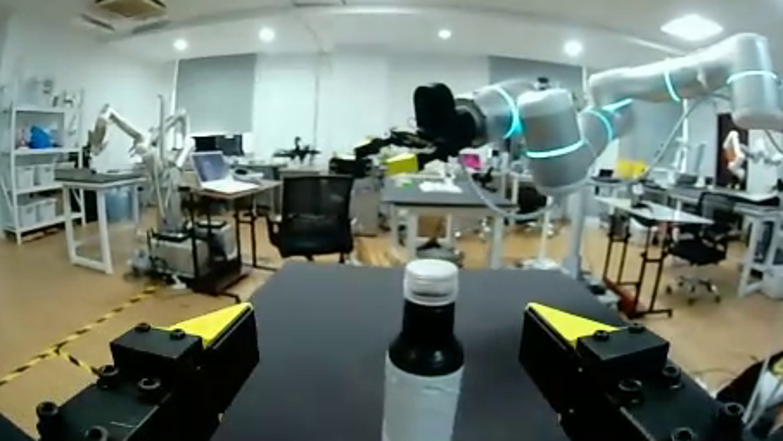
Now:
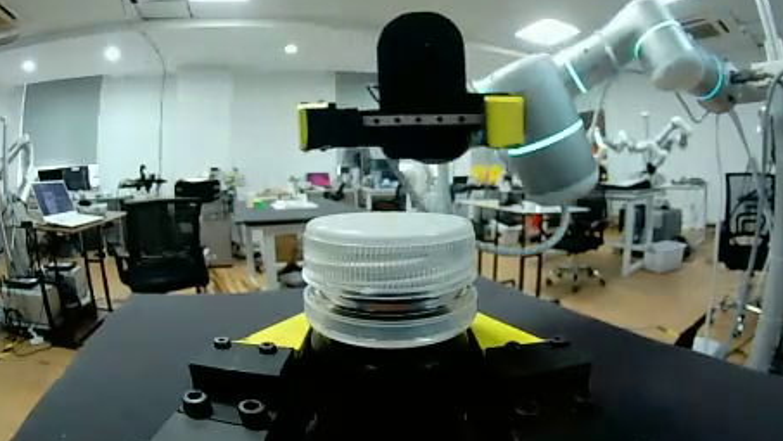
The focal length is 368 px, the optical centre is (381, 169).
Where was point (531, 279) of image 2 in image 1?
[649, 284]
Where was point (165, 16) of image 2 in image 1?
[318, 2]
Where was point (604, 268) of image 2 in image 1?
[723, 285]
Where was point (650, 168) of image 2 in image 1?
[780, 184]
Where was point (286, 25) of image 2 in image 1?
[438, 12]
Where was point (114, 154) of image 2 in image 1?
[269, 124]
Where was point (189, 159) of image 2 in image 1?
[345, 130]
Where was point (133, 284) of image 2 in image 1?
[282, 246]
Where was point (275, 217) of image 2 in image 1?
[420, 199]
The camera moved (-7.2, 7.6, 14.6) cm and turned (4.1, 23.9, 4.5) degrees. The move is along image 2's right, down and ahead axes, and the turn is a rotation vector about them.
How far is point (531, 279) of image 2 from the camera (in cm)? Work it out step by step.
Match in image 1: (649, 284)
Lens distortion: too large to triangulate
Depth ≈ 304.1 cm
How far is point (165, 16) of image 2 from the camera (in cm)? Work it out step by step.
Match in image 1: (318, 2)
Lens distortion: too large to triangulate
Depth ≈ 242.1 cm
